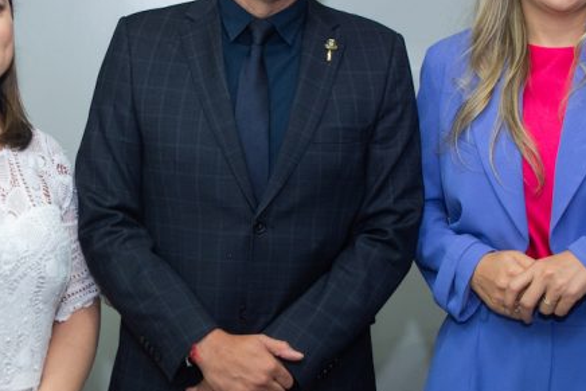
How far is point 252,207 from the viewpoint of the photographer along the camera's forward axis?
1.80 meters

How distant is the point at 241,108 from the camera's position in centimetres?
187

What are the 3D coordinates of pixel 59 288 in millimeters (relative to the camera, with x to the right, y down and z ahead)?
(-391, 155, 1713)

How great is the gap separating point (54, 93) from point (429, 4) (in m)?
1.12

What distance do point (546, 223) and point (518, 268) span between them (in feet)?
0.48

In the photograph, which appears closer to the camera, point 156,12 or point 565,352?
point 565,352

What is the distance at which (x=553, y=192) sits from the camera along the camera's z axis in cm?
170

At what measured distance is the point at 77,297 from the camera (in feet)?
5.97

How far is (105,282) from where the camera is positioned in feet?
5.88

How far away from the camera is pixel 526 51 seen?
178 cm

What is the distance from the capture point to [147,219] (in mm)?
1872

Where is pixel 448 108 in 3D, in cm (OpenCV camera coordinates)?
(27, -15, 181)

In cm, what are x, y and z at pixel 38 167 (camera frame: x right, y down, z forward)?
(-43, -5, 174)

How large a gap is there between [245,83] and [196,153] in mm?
174

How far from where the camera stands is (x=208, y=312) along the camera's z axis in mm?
1828

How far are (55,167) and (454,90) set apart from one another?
0.70 m

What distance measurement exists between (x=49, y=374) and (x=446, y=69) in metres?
0.87

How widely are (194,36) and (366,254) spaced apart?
51cm

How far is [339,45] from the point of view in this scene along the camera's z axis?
192 centimetres

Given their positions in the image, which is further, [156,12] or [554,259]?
[156,12]
